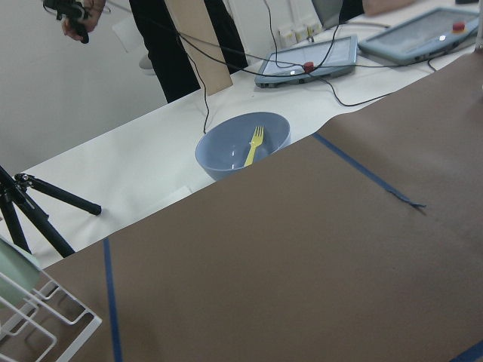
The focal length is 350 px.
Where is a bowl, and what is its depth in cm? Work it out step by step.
Location: (222, 150)
Endpoints: (198, 162), (285, 119)
Size in the image = √((285 - 198)² + (162 - 119)²) = 97 px
True size ≈ 17.7 cm
Distance from the camera = focal length · true size / size in the image = 350 · 17.7 / 97 = 63.9 cm
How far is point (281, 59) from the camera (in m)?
0.954
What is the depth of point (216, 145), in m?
0.682
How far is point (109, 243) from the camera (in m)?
0.545
